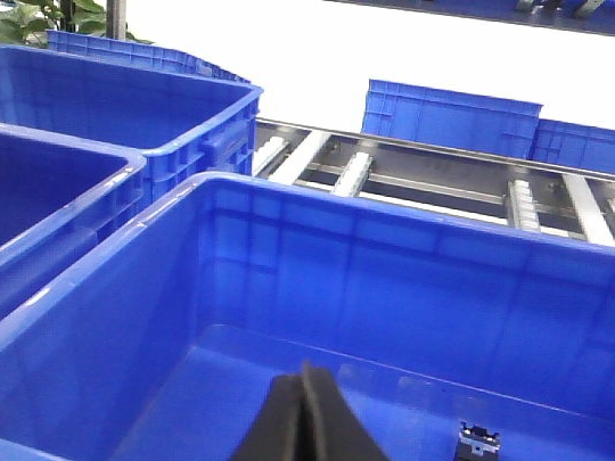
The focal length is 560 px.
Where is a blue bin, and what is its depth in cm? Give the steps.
Position in the image: (407, 113)
Edges: (365, 105), (534, 131)
Size in the image = sqrt((534 - 365)^2 + (131 - 105)^2) = 171 px
Physical size: about 32.1 cm
Depth = focal length * physical size / size in the image = 560 * 32.1 / 171 = 105.1 cm
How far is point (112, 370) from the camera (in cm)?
36.9
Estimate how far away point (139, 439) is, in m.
0.408
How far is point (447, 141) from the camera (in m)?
1.098
